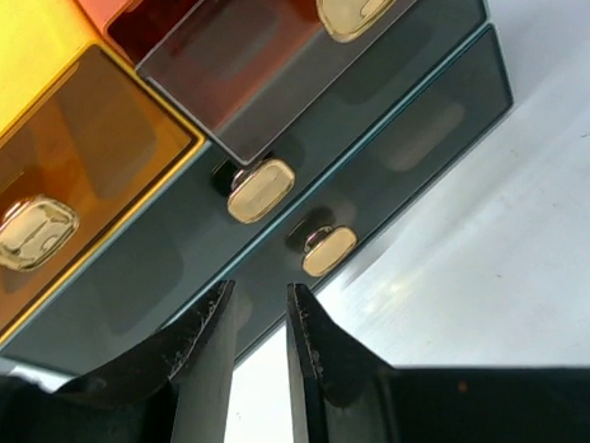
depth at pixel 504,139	34.9 cm.
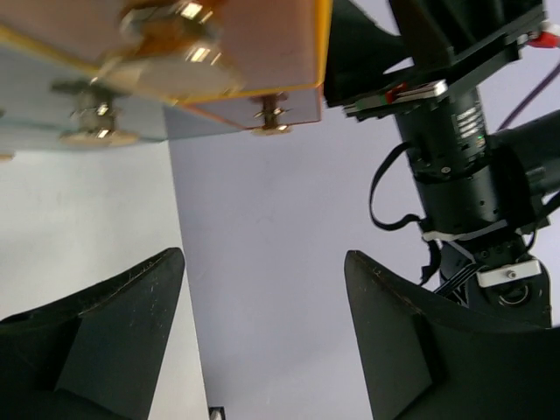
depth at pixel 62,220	30.1 cm.
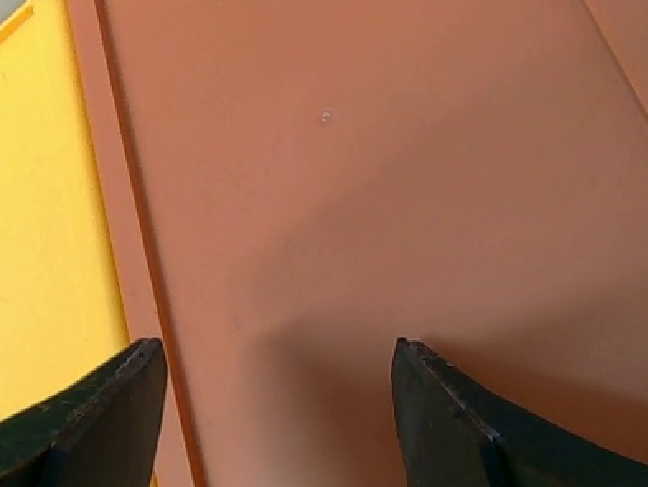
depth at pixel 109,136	20.7 cm.
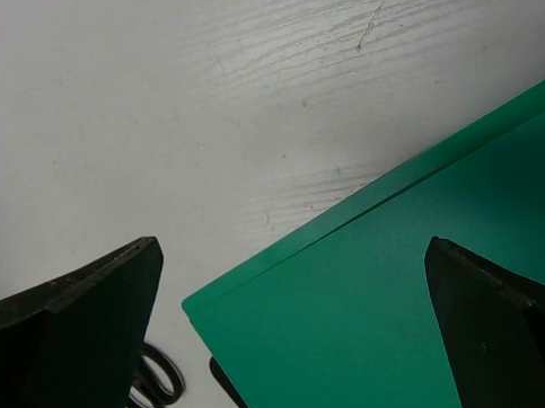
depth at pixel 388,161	19.9 cm.
